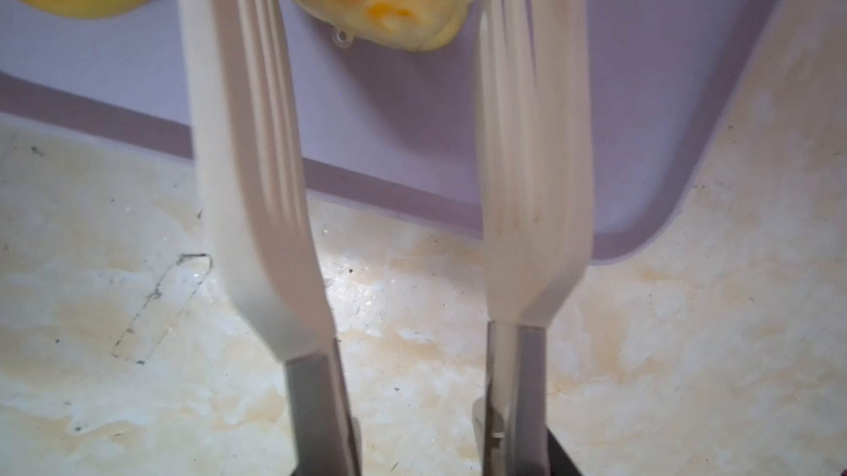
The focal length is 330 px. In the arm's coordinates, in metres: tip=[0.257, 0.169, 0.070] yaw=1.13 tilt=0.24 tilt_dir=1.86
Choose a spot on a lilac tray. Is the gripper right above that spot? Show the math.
Lilac tray: pixel (681, 6)
Spot straight below the gripper: (401, 313)
Gap right in the picture ≈ 0.107 m
Gap up in the picture ≈ 0.117 m
Picture right, in the arm's axes = (cos(yaw), sin(yaw)) = (cos(1.13), sin(1.13)) = (0.427, 0.904)
Picture up, in the arm's axes = (-sin(yaw), cos(yaw)) = (-0.904, 0.427)
Move = gap right × picture right + gap up × picture up = 0.107 × (0.427, 0.904) + 0.117 × (-0.904, 0.427) = (-0.060, 0.147) m
Target = tip + move = (0.257, 0.169) + (-0.060, 0.147) = (0.197, 0.316) m
Distance to move = √((-0.060)² + 0.147²) = 0.159 m
Lined up (within 0.02 m)? 0.159 ≥ 0.02, so no
